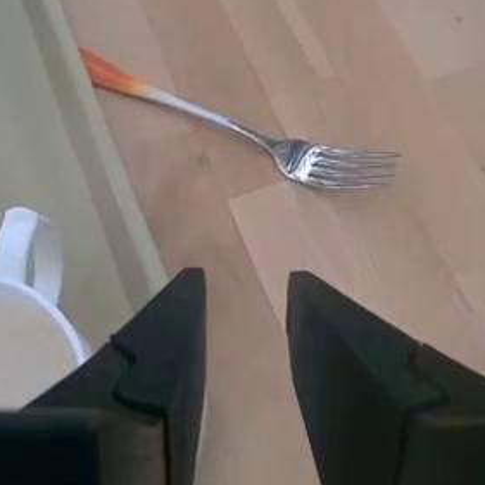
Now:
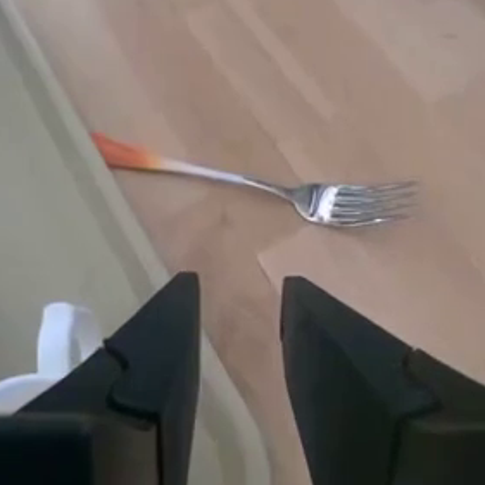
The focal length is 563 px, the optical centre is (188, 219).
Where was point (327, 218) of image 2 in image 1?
[304, 177]
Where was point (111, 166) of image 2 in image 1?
[94, 85]
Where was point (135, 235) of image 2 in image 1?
[109, 158]
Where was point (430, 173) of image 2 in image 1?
[412, 150]
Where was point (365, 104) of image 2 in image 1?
[361, 69]
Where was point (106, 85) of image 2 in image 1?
[101, 0]
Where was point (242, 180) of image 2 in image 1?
[227, 123]
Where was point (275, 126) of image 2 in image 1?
[268, 75]
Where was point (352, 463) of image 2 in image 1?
on the gripper
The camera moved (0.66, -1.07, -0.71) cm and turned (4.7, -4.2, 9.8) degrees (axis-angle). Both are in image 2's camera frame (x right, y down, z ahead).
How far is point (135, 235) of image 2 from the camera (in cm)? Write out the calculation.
Match in image 1: (109, 158)
Lens distortion: small
Corrected for the turn = (109, 158) rotated by (-4.7, 4.2, -9.8) degrees = (146, 215)
Shift in y = 215 - 235 = -20 px
Pixels from centre = 215 - 219 = -4 px
Depth = (focal length * move down - pixels from centre * move ahead) / shift = (563 * (-1.07) - (-4) * (-0.71)) / (-20) = (-602.41 - 2.84) / (-20) = -605.25 / (-20) = 30.3 cm
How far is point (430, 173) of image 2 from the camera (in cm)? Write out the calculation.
Match in image 1: (412, 150)
Lens distortion: small
Corrected for the turn = (412, 150) rotated by (-4.7, 4.2, -9.8) degrees = (447, 153)
Shift in y = 153 - 173 = -20 px
Pixels from centre = 153 - 219 = -66 px
Depth = (focal length * move down - pixels from centre * move ahead) / shift = (563 * (-1.07) - (-66) * (-0.71)) / (-20) = (-602.41 - 46.86) / (-20) = -649.27 / (-20) = 32.5 cm
